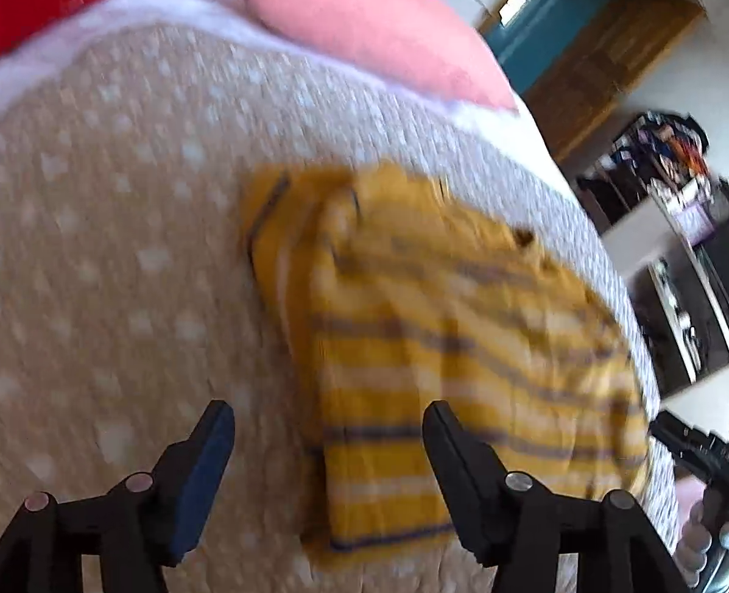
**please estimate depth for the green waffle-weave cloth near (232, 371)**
Not in the image

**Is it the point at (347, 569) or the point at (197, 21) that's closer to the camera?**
The point at (347, 569)

